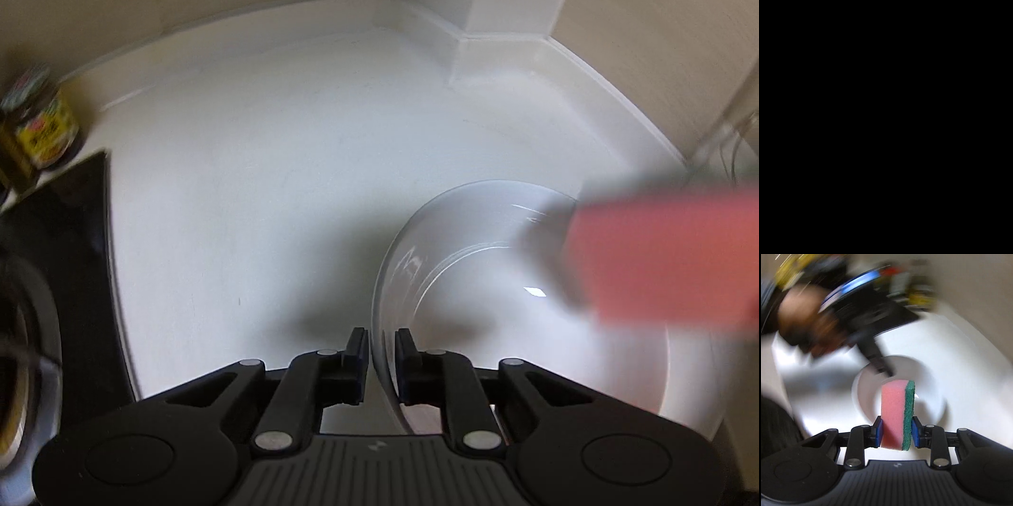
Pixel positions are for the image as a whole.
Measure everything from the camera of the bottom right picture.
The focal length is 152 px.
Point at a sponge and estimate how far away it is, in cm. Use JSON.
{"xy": [897, 412], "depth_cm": 12.7}
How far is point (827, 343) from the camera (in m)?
0.190
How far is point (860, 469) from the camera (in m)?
0.053
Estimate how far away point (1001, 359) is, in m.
0.410
